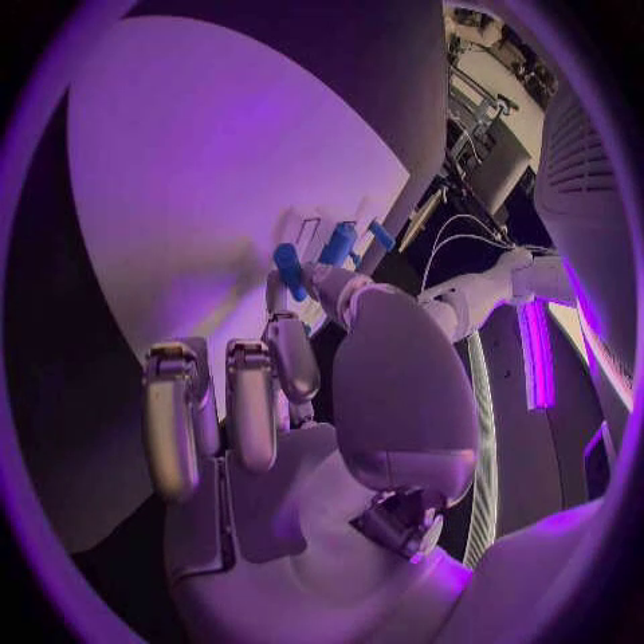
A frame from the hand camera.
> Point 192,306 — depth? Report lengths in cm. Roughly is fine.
Estimated at 9 cm.
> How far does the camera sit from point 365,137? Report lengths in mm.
Close to 115 mm.
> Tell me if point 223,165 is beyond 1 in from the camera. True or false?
True
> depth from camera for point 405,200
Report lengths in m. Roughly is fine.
0.37 m or so.
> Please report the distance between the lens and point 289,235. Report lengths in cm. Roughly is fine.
Somewhere near 12 cm.
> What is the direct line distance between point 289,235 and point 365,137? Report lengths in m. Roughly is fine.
0.09 m
